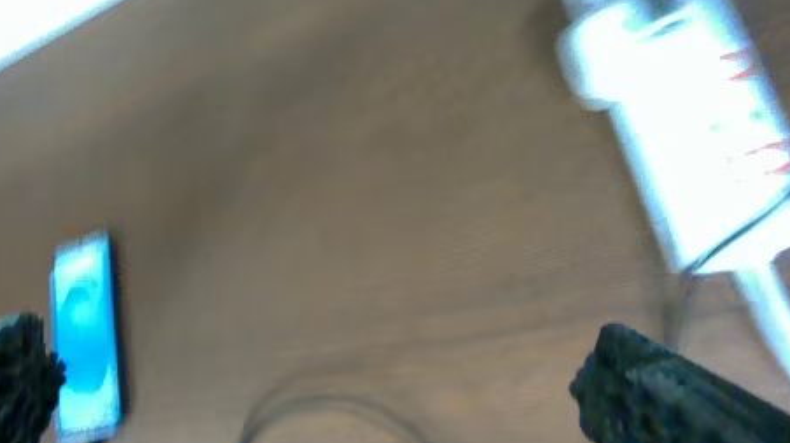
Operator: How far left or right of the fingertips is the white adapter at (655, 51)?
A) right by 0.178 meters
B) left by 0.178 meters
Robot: A)
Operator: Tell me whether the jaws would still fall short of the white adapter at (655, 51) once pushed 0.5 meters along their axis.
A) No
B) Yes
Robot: A)
